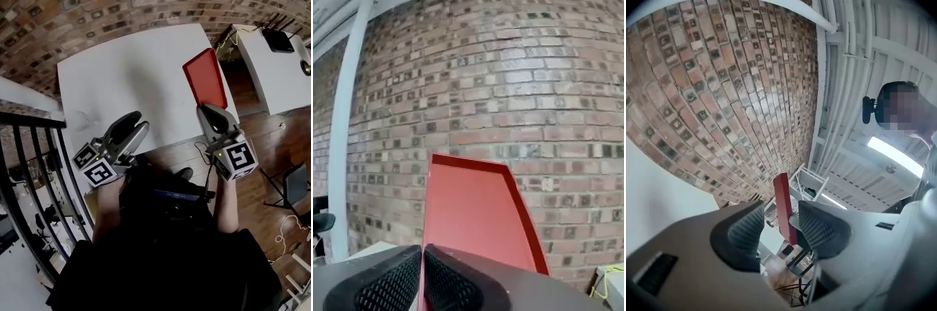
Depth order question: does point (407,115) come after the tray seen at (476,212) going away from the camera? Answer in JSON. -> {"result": true}
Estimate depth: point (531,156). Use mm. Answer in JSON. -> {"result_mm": 607}
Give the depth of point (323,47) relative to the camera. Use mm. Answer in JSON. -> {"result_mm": 1011}
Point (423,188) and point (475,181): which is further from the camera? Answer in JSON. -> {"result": "point (423,188)"}
